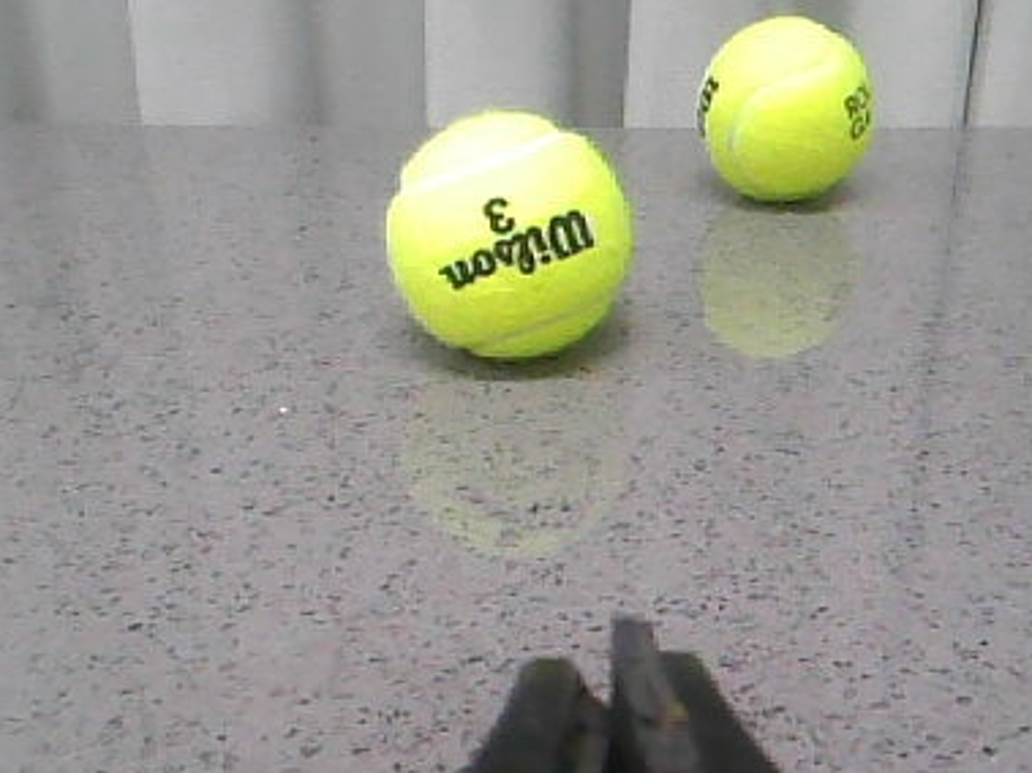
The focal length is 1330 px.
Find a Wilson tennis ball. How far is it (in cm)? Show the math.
Pixel: (507, 227)
Edges: (510, 112), (510, 357)
Apparent size = 357 − 112 = 245 px
True size ≈ 6.9 cm
Distance = focal length × true size ÷ apparent size = 1330 × 6.9 ÷ 245 = 37.5 cm
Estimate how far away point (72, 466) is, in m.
0.339
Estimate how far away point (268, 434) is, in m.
0.356
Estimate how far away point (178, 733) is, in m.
0.242
